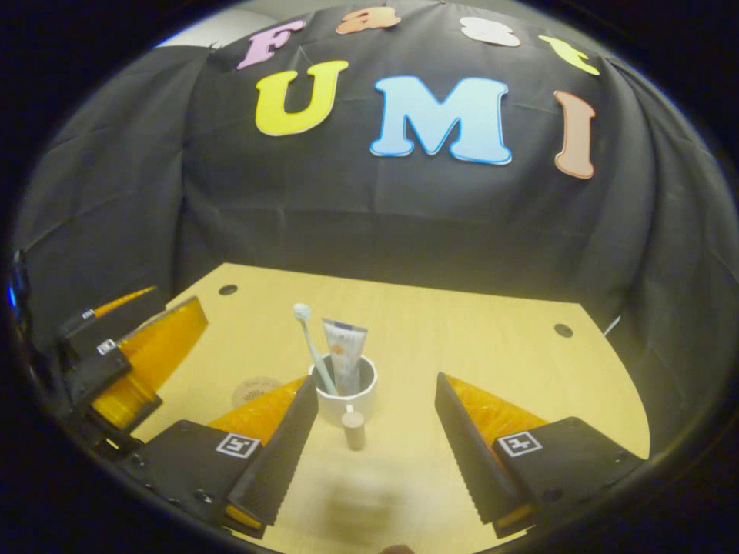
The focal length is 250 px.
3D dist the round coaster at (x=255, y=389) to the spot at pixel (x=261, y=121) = 784 millimeters
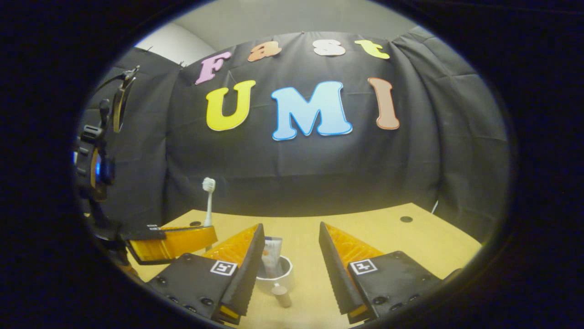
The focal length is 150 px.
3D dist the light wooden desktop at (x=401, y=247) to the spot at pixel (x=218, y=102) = 1016 millimeters
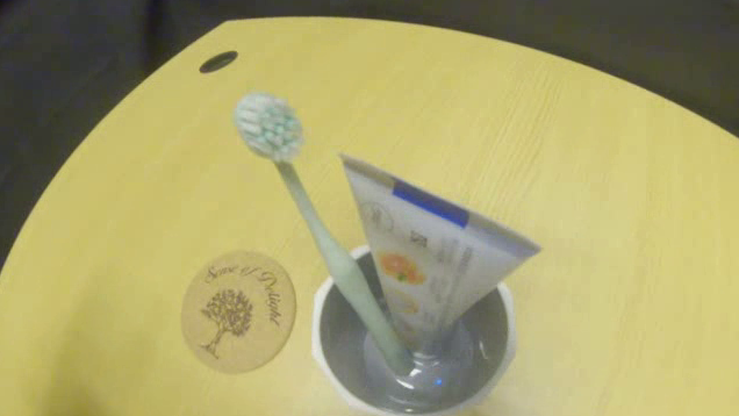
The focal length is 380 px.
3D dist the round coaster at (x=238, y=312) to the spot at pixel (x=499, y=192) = 191 millimeters
